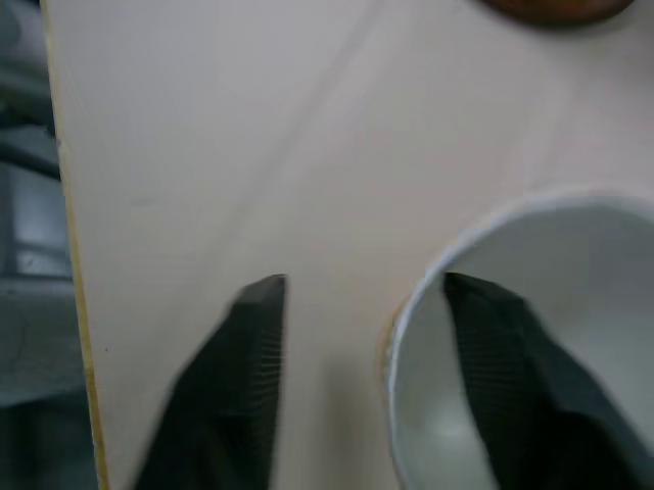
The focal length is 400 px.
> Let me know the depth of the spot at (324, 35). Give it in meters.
0.182 m
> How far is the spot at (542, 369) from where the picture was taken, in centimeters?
6.3 cm
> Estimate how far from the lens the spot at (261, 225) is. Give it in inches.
6.5 in
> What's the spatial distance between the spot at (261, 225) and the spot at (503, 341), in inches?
4.4 in
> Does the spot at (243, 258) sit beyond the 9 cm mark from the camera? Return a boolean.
true
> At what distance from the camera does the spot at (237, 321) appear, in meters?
0.074 m
